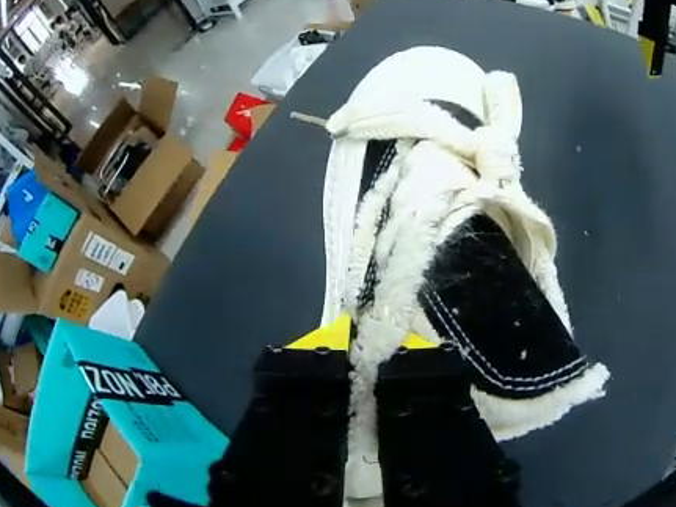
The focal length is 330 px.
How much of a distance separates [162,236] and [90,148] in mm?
632

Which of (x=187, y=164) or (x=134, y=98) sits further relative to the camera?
(x=134, y=98)

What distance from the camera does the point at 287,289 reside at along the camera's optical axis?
37.7cm

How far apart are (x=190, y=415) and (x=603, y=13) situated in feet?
7.789

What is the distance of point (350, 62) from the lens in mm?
482

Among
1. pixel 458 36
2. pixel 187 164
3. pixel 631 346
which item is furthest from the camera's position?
pixel 187 164

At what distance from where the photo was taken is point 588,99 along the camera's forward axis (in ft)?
1.059

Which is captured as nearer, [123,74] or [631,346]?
[631,346]

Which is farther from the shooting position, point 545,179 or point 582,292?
point 545,179

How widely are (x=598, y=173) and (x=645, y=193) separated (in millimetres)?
72

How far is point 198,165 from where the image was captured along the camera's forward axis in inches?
60.42

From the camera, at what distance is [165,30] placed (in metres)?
2.800

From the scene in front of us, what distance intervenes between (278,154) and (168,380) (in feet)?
1.161

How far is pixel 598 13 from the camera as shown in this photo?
41.38 inches

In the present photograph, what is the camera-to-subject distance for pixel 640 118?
28.5 centimetres

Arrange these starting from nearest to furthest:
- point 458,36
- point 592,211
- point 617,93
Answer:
point 592,211, point 617,93, point 458,36

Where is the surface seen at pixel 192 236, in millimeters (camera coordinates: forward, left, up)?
(456, 215, 19)

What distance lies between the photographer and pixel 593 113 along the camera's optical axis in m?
0.314

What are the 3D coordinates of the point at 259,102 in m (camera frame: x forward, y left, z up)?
(1.340, 0.362, 0.657)

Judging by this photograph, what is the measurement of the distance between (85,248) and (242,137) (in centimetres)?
86.6

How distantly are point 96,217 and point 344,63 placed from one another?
45.73 inches

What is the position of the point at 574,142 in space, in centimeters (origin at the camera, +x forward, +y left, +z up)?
(31.5, -29.1, 12.6)

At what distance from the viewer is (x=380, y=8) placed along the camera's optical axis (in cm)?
52.3
